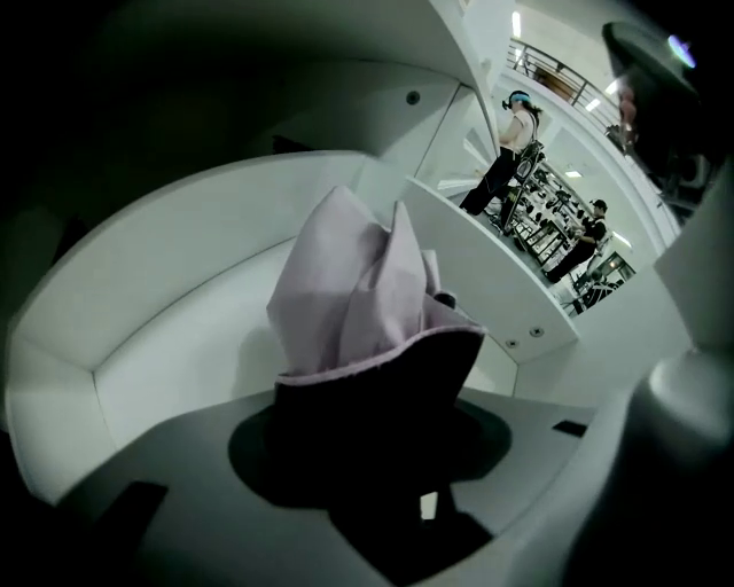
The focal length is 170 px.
The surface at (507,158) is how far from the surface at (492,185) (cm)? A rough figure will do. ~26cm
So is the surface at (492,185) further from the camera than 200cm, would you say? True or false? false
the depth at the surface at (507,158) (cm)? A rough figure will do. Close to 94cm.
